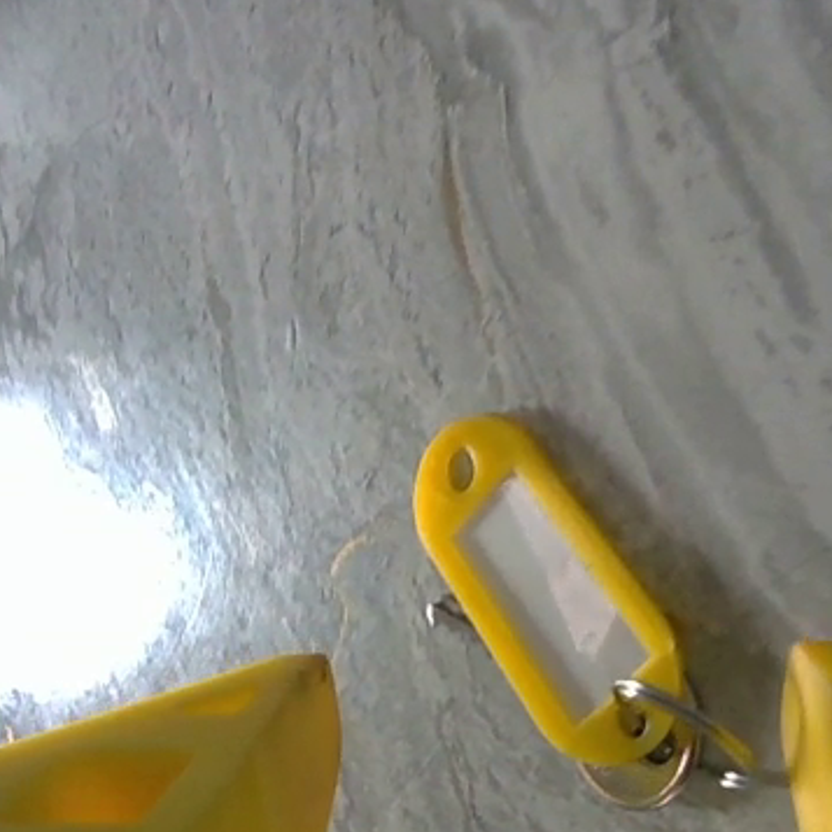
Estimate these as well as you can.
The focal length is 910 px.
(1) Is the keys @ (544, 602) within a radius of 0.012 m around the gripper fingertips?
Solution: no
